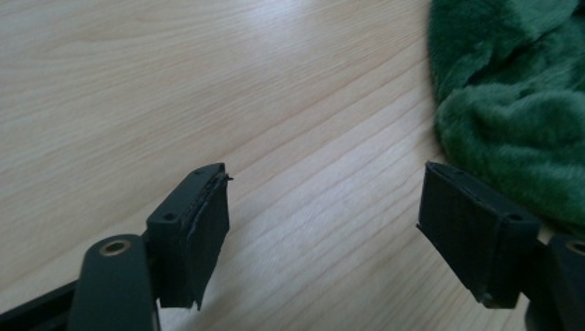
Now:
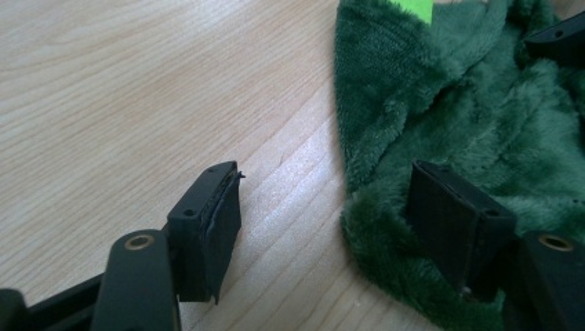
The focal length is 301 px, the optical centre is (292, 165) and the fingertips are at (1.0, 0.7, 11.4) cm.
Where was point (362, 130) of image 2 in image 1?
[454, 61]
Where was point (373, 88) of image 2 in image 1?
[461, 42]
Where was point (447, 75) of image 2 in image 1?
[525, 34]
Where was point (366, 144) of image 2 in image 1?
[458, 66]
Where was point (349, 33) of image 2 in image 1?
[444, 3]
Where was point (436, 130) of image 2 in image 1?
[511, 78]
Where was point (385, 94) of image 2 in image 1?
[472, 43]
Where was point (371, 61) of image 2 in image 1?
[461, 23]
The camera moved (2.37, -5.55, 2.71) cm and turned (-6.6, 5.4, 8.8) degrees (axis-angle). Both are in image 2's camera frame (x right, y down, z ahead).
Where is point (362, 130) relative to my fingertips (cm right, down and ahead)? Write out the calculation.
In image 1: (454, 61)
Lens distortion: small
Without the rotation = (454, 61) rotated by (6.6, -5.4, -8.8) degrees = (406, 4)
Disparity in y = 4 − 130 = -126 px
Pixels from centre = 4 − 165 = -161 px
Depth = (focal length × move down − pixels from centre × move ahead) ÷ disparity = (301 × (-5.55) − (-161) × 2.71) ÷ (-126) = (-1670.55 − (-436.31)) ÷ (-126) = -1234.24 ÷ (-126) = 9.8 cm
Right of the camera = (x − centre x) × depth ÷ focal length = (362 − 292) × 9.8 ÷ 301 = 2.3 cm
Down from the camera = (y − centre y) × depth ÷ focal length = (130 − 165) × 9.8 ÷ 301 = -1.1 cm
From the fingertips = (right, down, depth) − fingertips = (2.3, -1.1, 9.8) − (1.0, 0.7, 11.4) = (1.3, -1.8, -1.6) cm
Between the fingers? no
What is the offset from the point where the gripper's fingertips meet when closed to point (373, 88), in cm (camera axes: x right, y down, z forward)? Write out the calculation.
In image 1: (461, 42)
Lens distortion: small
Without the rotation = (461, 42) rotated by (6.6, -5.4, -8.8) degrees = (411, -17)
Disparity in y = -17 − 88 = -105 px
Pixels from centre = -17 − 165 = -182 px
Depth = (focal length × move down − pixels from centre × move ahead) ÷ disparity = (301 × (-5.55) − (-182) × 2.71) ÷ (-105) = (-1670.55 − (-493.22)) ÷ (-105) = -1177.33 ÷ (-105) = 11.2 cm
Right of the camera = (x − centre x) × depth ÷ focal length = (373 − 292) × 11.2 ÷ 301 = 3.0 cm
Down from the camera = (y − centre y) × depth ÷ focal length = (88 − 165) × 11.2 ÷ 301 = -2.9 cm
From the fingertips = (right, down, depth) − fingertips = (3.0, -2.9, 11.2) − (1.0, 0.7, 11.4) = (2.0, -3.6, -0.2) cm
Between the fingers? no
